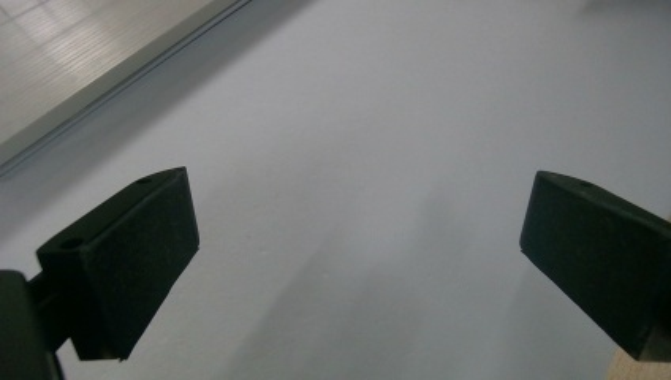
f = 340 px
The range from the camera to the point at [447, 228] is 14.4 cm.
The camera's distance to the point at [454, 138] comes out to 16.8 cm.
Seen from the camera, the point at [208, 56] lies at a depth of 21.9 cm.
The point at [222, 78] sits 20.7 cm from the camera.
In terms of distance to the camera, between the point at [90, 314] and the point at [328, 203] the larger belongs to the point at [328, 203].
